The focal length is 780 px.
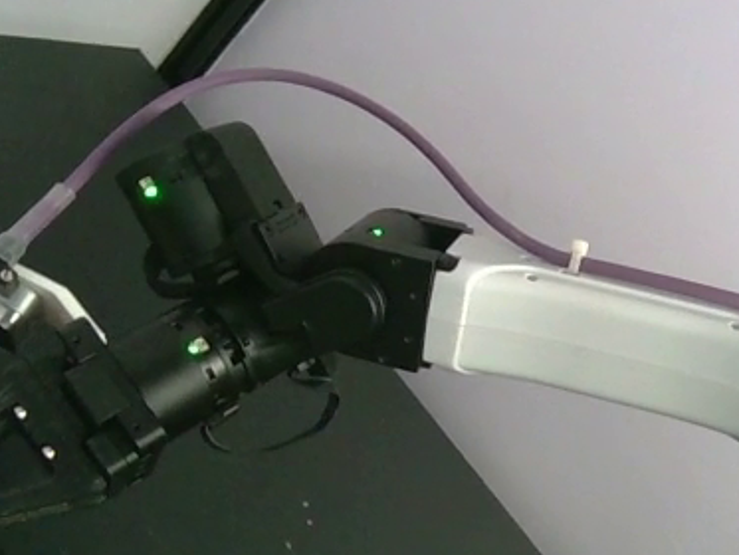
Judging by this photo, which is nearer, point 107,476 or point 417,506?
point 107,476

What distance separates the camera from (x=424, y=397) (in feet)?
2.606

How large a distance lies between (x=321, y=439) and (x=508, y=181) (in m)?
0.294

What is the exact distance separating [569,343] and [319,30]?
52.8 centimetres

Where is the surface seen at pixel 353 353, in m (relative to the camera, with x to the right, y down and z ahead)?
(-0.007, 0.036, 0.368)

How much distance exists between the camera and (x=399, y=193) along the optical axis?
77.5 cm

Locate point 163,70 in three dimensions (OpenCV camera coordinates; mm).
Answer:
(-203, -205, 835)

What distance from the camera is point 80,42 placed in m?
0.736

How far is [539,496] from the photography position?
765mm

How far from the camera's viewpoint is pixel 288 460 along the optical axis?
57.4 centimetres

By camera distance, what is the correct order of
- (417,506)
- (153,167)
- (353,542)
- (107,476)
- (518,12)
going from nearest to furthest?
(107,476), (153,167), (353,542), (417,506), (518,12)

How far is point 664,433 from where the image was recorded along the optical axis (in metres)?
0.701

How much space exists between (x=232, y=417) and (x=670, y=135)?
0.430m

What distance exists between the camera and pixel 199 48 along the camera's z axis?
2.688ft

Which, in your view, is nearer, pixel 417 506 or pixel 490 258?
pixel 490 258

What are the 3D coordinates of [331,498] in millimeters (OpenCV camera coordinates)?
(-28, 166, 579)

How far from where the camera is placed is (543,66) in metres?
0.694

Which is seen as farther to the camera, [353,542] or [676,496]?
[676,496]

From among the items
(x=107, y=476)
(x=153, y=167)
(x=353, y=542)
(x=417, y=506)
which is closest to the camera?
(x=107, y=476)

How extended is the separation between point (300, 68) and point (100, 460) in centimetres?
53.5

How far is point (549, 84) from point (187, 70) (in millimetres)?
367

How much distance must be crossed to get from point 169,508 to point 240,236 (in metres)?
0.194

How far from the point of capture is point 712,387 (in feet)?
1.051
